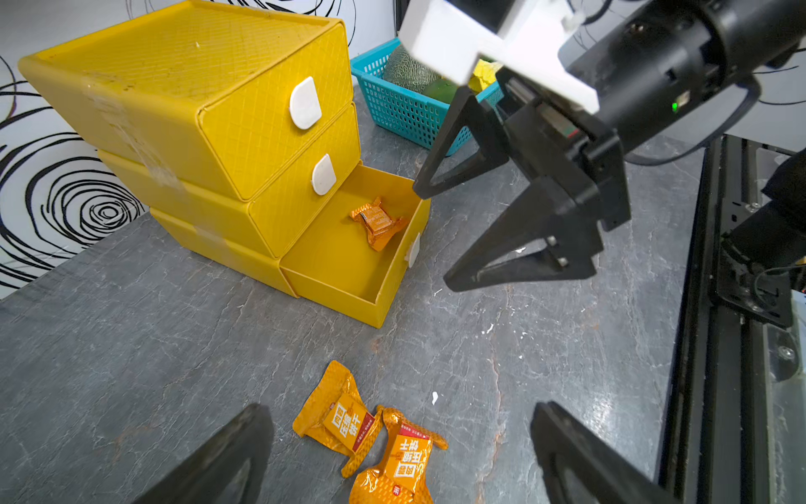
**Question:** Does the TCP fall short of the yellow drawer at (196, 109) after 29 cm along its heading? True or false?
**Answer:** false

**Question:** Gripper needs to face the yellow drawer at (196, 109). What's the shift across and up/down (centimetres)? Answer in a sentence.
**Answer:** The alignment correction needed for the yellow drawer at (196, 109) in the gripper's own frame is 13.0 cm left and 8.4 cm up.

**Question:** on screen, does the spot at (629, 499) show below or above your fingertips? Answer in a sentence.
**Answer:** The spot at (629, 499) appears below the fingertips in the image.

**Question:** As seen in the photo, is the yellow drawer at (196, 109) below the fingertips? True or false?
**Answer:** False.

